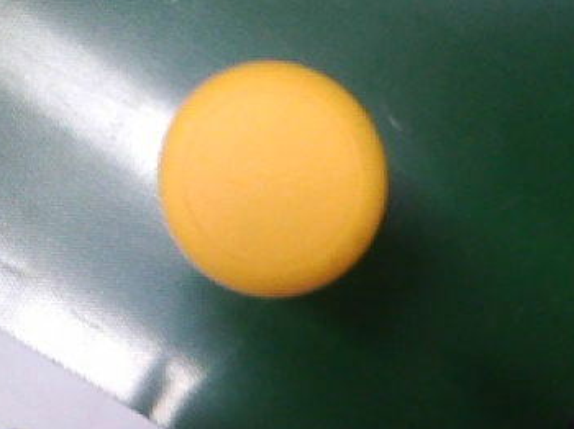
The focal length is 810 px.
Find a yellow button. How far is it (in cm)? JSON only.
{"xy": [273, 174], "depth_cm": 7.3}
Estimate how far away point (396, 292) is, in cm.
20.6
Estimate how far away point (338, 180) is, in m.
0.073
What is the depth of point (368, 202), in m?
0.074
